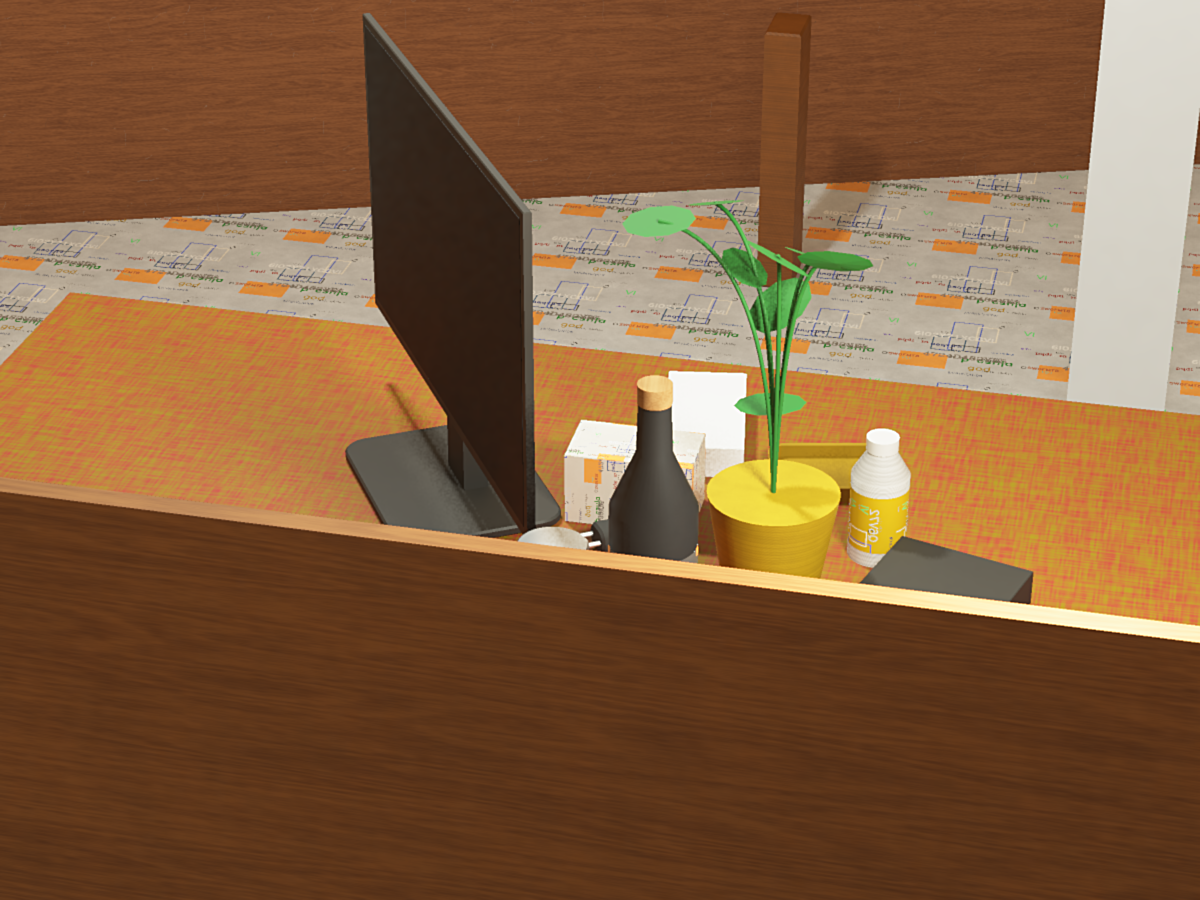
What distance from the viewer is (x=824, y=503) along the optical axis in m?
2.399

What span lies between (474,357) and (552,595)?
0.608m

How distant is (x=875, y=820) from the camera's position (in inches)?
75.31

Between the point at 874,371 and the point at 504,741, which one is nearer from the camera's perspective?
the point at 504,741

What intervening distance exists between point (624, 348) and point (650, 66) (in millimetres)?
764

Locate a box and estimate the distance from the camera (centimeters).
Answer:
[711, 414], 270.6 centimeters

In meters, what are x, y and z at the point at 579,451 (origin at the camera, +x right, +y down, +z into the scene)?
(-0.020, 0.001, 2.555)

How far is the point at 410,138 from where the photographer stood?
100.58 inches

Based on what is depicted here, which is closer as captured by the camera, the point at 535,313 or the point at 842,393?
the point at 842,393

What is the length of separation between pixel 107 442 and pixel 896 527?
817 mm

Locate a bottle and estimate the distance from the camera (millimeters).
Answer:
(877, 499), 2475 millimeters

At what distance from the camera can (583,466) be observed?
255.1 cm

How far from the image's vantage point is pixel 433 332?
259.2 centimetres

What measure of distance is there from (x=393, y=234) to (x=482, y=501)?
296 mm

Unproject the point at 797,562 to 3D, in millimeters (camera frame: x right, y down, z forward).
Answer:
(177, 101, 2396)

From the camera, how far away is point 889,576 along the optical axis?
2.431 m

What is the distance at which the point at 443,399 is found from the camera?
8.521ft

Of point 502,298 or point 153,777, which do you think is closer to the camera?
point 153,777

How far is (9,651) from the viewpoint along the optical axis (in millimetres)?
2027
